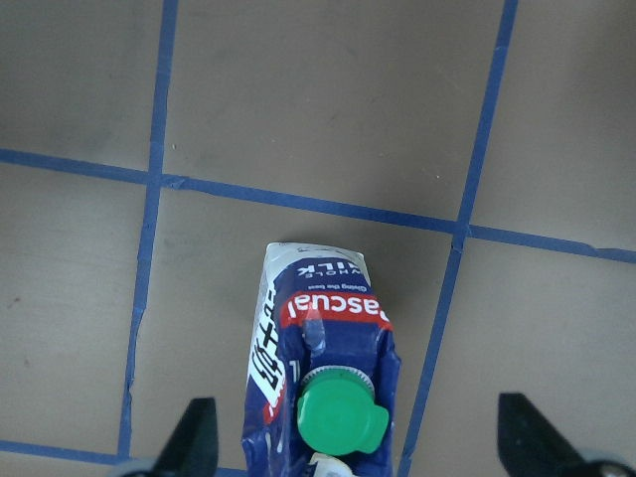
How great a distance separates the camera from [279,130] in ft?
1.12

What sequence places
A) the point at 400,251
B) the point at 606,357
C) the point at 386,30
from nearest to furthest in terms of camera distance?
the point at 386,30
the point at 400,251
the point at 606,357

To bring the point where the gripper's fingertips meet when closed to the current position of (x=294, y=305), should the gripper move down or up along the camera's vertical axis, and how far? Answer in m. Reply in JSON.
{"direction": "up", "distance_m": 0.029}

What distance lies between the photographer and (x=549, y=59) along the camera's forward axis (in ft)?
1.12

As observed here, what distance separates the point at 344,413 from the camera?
17.8 cm

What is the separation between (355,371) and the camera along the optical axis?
187 millimetres

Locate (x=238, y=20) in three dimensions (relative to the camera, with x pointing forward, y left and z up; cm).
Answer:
(32.6, 5.8, 15.4)

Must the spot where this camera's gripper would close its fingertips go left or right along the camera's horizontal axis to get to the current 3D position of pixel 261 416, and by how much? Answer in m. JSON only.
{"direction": "left", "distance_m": 0.041}

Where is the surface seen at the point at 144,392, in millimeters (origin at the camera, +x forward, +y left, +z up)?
(377, 143, -125)

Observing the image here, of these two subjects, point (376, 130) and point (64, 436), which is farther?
point (64, 436)

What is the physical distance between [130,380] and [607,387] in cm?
40.3

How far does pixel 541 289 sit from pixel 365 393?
0.26 m

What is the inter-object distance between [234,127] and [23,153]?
15.4cm

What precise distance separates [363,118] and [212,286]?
0.17 metres

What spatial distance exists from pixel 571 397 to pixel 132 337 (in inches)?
14.65

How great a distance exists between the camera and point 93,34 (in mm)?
323

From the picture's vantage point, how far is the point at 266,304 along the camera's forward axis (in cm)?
26.1

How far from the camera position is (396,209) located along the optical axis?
1.175ft

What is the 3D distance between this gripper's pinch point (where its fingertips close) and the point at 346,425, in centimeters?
2.3

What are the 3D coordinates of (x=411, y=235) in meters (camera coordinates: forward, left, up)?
(0.363, -0.072, 0.003)

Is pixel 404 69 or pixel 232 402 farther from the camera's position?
pixel 232 402

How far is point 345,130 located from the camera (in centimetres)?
34.4

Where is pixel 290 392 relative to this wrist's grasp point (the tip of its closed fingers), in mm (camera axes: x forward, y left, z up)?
(20, 23, -2)

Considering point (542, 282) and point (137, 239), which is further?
point (542, 282)

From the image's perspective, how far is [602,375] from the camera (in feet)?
1.30

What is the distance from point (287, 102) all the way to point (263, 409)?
0.21m

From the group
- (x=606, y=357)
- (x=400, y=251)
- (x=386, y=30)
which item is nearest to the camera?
(x=386, y=30)
